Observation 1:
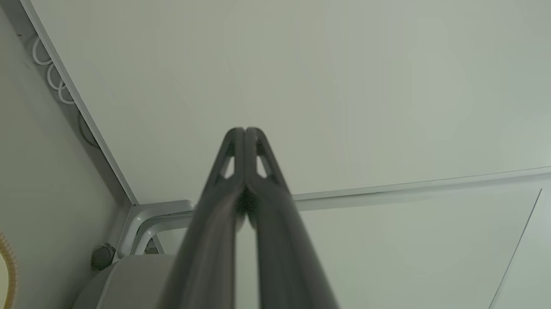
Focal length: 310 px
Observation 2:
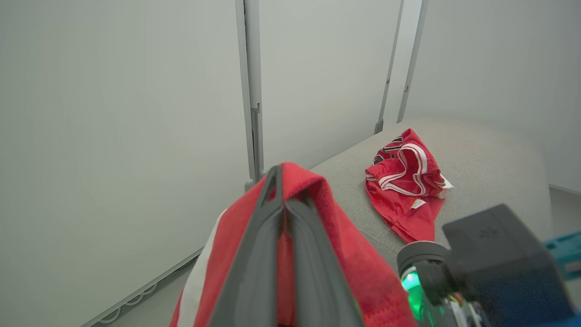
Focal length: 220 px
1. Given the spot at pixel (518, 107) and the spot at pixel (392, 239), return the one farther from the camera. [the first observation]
the spot at pixel (392, 239)
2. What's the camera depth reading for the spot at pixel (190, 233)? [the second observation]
67.2 cm
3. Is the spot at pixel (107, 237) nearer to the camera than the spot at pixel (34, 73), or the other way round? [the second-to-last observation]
the spot at pixel (34, 73)
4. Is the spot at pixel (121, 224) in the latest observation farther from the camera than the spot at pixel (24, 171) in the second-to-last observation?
no
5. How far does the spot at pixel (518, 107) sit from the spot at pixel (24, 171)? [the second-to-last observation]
108.9 cm
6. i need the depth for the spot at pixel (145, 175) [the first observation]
83.5 cm
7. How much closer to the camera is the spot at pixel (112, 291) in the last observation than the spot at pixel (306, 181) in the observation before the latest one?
33.9 cm
